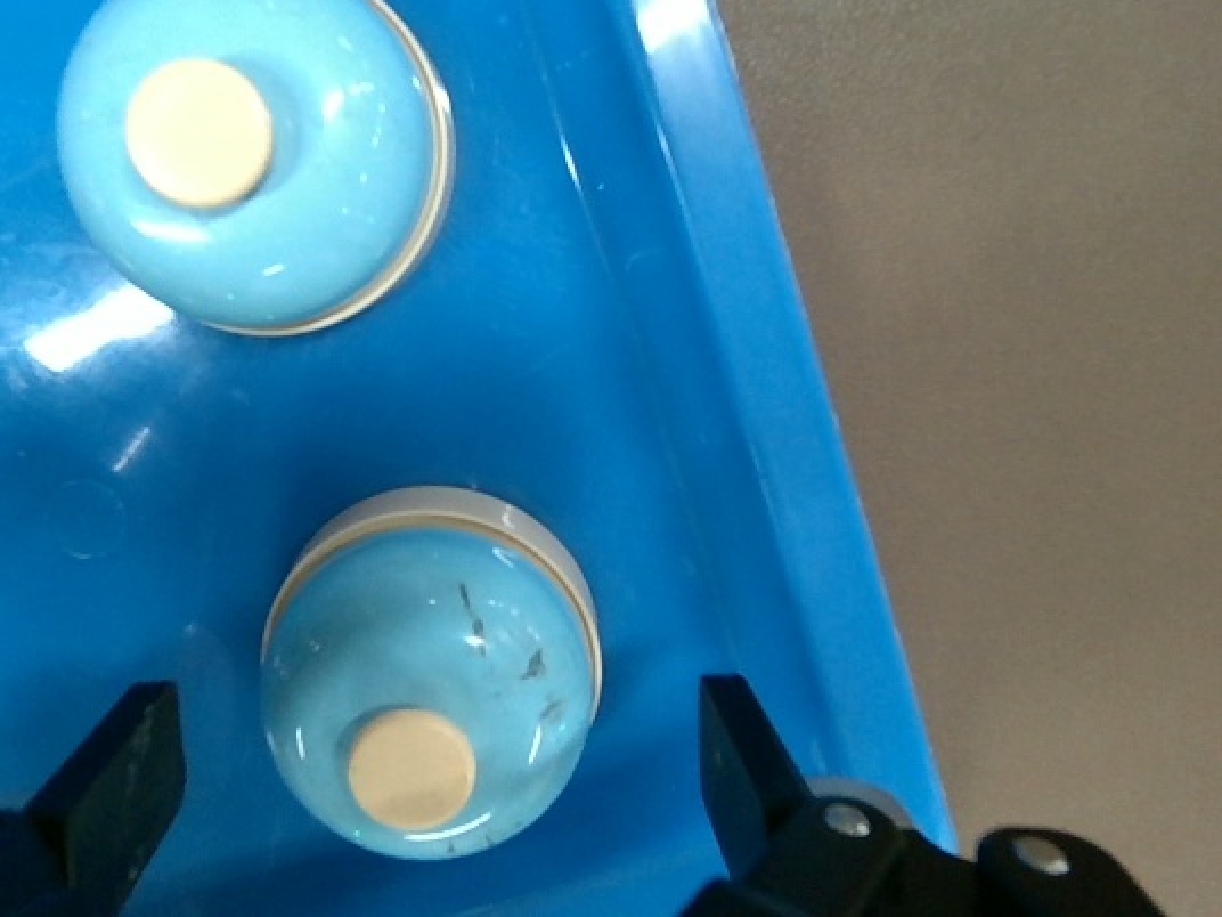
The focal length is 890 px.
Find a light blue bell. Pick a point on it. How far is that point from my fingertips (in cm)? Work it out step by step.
Where the fingertips would meet: at (439, 694), depth ≈ 16.4 cm
Light blue bell: at (432, 703), depth ≈ 13.6 cm
Forward = object depth − fingertip depth = 13.6 − 16.4 = -2.8 cm
Right of the fingertips ≈ 0.1 cm
Down from the fingertips ≈ -0.9 cm
Total distance = √(forward² + right² + down²) = √((-2.8)² + 0.1² + (-0.9)²) = 2.9 cm
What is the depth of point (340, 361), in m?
0.168
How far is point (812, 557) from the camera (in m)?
0.141
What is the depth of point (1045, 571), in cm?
17.5
